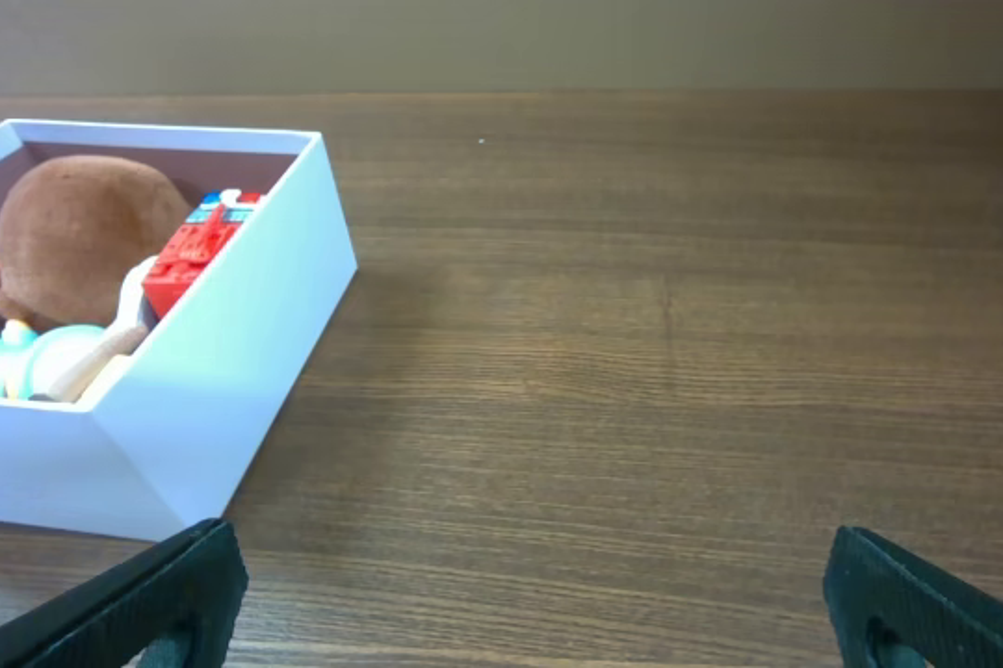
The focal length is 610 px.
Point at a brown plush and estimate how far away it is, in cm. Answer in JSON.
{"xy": [95, 210], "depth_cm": 29.1}
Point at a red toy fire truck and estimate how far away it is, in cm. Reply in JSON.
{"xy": [210, 225], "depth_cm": 29.5}
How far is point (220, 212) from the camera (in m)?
0.301
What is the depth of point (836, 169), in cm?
46.3
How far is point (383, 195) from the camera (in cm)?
44.8
